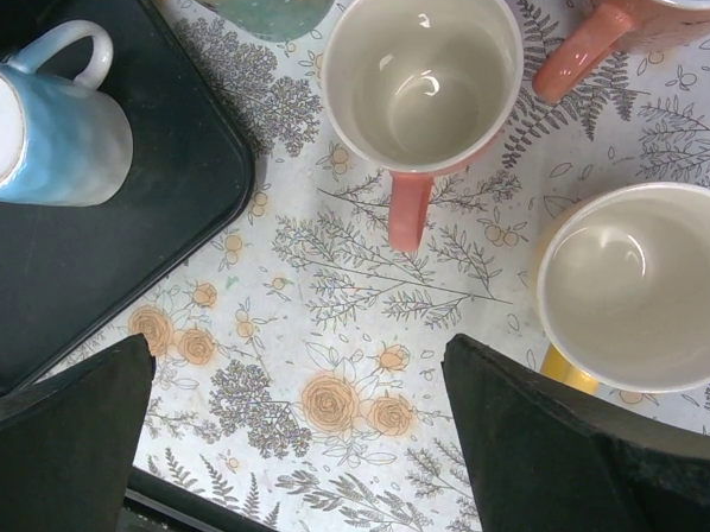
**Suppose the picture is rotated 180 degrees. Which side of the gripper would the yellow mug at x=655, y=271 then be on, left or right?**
left

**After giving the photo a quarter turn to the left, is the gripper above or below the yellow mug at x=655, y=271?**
below

